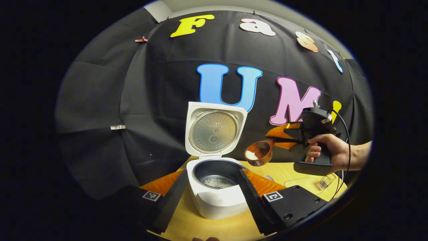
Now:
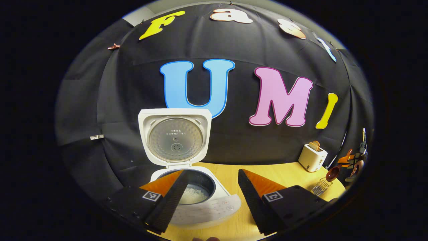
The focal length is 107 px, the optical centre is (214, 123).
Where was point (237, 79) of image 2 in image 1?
[263, 85]
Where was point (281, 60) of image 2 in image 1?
[297, 71]
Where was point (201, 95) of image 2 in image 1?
[233, 95]
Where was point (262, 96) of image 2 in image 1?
[281, 100]
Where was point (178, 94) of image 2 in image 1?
[212, 93]
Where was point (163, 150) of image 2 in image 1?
[201, 141]
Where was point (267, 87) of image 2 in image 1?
[286, 94]
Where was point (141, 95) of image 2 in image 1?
[172, 90]
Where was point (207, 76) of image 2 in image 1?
[240, 80]
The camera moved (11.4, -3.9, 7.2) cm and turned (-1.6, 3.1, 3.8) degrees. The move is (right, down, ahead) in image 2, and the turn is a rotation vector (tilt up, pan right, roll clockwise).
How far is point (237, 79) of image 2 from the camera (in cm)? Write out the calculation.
Match in image 1: (263, 85)
Lens distortion: too large to triangulate
Estimated depth ≈ 40.8 cm
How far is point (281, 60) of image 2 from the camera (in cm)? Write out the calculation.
Match in image 1: (297, 71)
Lens distortion: too large to triangulate
Estimated depth ≈ 34.6 cm
